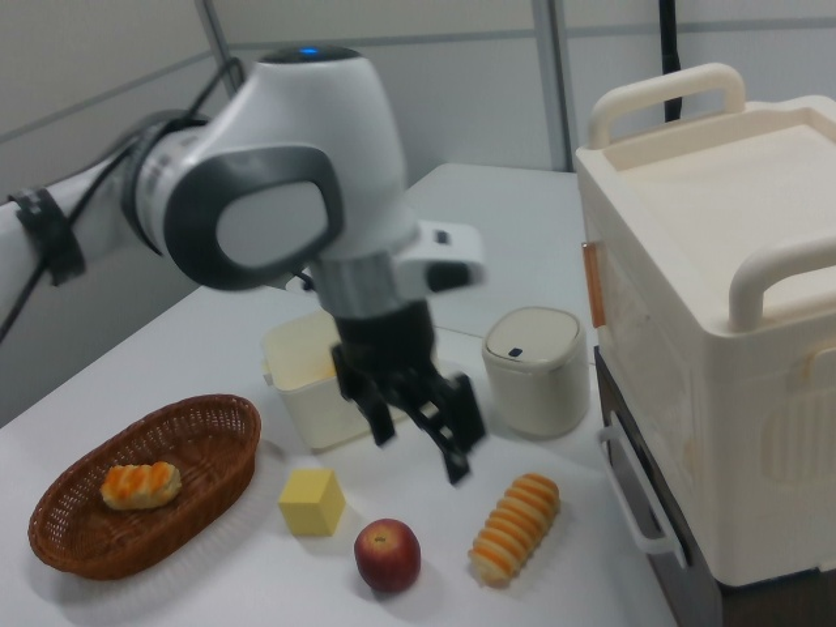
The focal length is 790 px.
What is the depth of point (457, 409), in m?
0.595
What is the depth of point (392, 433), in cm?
71.9
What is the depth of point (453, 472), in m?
0.643
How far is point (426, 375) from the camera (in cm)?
61.3
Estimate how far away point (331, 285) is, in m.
0.560
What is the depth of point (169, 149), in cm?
50.9
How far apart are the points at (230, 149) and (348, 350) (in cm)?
18.9
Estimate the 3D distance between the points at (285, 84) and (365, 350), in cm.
20.2
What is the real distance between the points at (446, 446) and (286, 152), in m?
0.264
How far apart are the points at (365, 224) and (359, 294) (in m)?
0.052
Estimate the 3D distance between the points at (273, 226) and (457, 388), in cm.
19.5
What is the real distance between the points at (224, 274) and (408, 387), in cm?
19.1
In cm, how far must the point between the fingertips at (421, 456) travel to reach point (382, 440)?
4.4
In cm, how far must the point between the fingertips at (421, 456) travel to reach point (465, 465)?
5.6
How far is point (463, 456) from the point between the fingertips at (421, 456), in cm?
6.2
